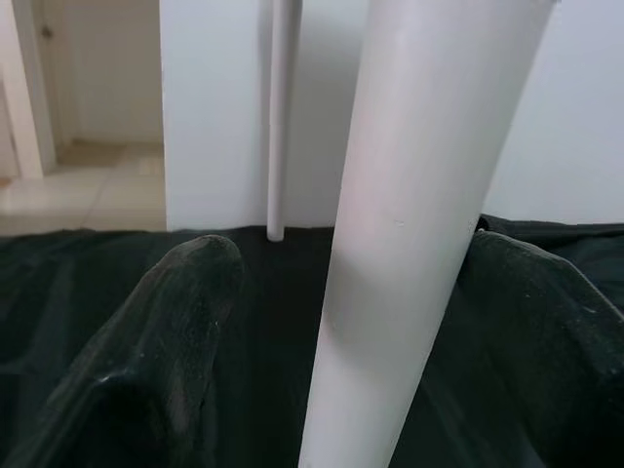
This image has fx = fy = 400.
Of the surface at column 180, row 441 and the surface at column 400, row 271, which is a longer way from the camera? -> The surface at column 400, row 271.
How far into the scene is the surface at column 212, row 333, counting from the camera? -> 7.4 centimeters.
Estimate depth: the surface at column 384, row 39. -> 7.8 centimeters.
